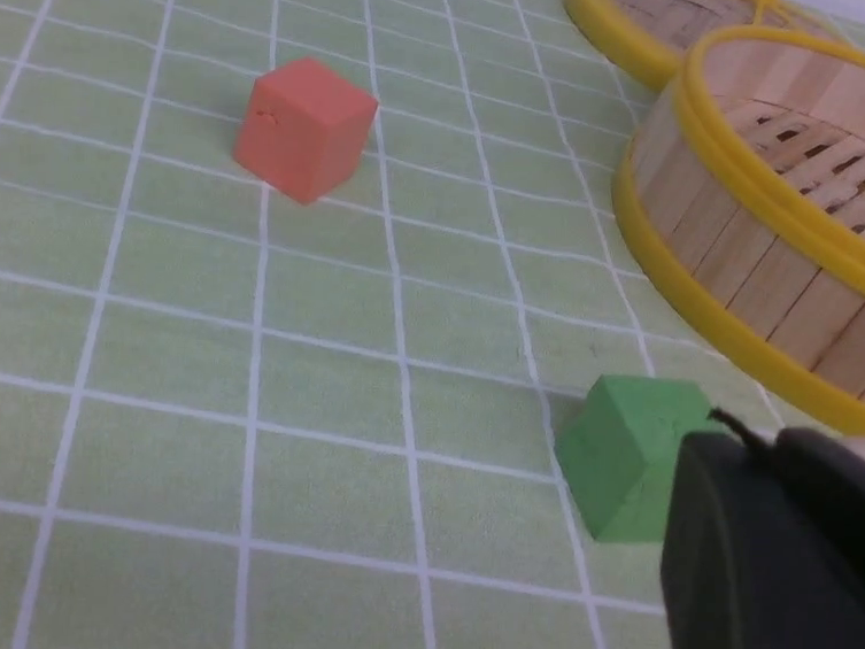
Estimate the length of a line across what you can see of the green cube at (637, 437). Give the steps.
Real span: about 5.2 cm
Opposite edges: (585, 527), (672, 380)
Span in pixels = sqrt((672 - 585)^2 + (527 - 380)^2) = 171 px
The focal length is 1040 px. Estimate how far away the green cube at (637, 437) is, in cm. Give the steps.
Distance = focal length * real span / span in pixels = 1040 * 5.2 / 171 = 31.6 cm
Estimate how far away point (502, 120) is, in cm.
50.6
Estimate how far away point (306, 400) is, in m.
0.313
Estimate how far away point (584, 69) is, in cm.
59.3
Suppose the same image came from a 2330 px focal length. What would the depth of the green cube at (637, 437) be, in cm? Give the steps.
Distance = focal length * real span / span in pixels = 2330 * 5.2 / 171 = 70.9 cm
